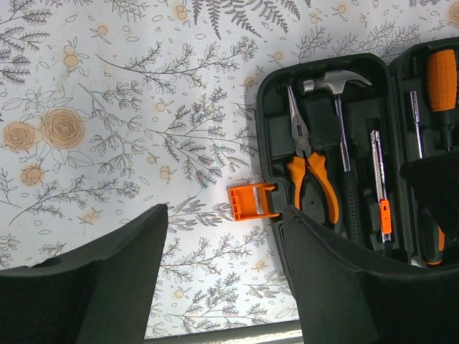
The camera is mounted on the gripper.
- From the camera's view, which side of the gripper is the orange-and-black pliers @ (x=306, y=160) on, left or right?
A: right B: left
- A
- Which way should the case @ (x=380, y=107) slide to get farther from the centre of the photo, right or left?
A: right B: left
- A
